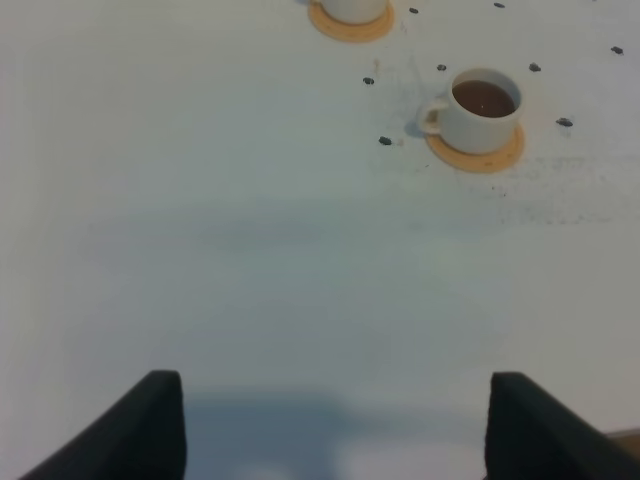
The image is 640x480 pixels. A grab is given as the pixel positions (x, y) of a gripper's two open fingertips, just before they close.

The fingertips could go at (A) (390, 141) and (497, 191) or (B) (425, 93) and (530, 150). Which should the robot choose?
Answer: B

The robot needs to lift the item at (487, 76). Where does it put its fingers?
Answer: [[426, 97], [527, 146]]

